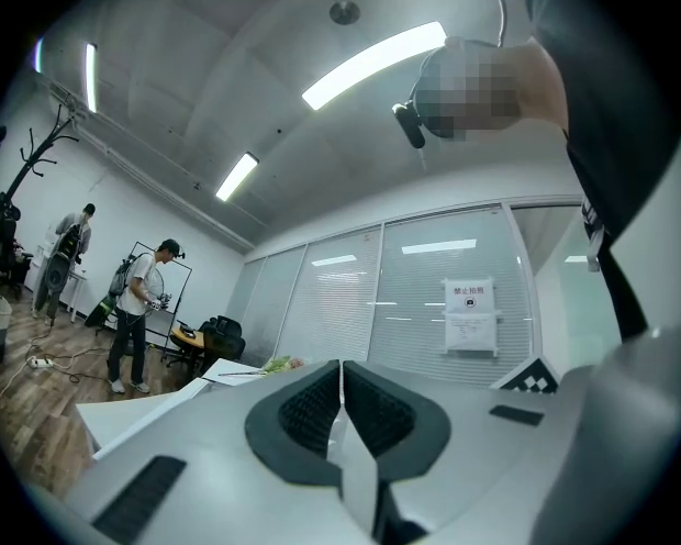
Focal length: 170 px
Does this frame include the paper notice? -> yes
